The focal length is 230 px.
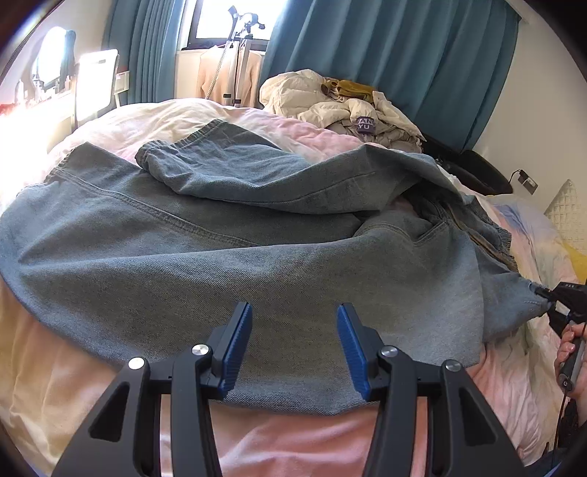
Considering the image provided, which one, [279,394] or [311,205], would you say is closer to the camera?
[279,394]

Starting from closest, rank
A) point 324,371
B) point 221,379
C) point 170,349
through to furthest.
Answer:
point 221,379, point 170,349, point 324,371

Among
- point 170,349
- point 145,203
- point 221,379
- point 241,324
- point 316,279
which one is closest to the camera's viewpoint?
point 221,379

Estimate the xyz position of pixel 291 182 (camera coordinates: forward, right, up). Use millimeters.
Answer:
(225, -1, 71)

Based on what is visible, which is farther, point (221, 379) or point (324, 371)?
point (324, 371)

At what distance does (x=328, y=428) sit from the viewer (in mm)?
123

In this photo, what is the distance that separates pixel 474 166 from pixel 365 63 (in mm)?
1090

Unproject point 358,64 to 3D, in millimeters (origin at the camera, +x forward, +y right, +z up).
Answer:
(1019, 416, 1181)

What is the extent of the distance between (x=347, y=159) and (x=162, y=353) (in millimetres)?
248

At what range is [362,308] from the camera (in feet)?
0.628

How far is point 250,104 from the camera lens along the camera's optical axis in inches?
48.56

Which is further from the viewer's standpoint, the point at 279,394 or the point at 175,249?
the point at 175,249

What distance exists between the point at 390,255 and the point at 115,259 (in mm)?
259

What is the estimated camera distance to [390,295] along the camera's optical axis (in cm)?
21.1

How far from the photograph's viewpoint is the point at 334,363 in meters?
0.156

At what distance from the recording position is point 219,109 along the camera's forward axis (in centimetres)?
42.6

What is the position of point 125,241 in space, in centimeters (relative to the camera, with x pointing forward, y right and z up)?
(17.3, -16.0, 0.9)

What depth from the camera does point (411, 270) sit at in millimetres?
237

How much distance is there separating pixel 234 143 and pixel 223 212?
7.13 inches

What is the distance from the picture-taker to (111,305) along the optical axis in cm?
12.0

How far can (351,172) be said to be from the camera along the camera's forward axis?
0.234 meters

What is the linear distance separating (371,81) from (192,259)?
5.182ft

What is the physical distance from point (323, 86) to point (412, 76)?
711 mm
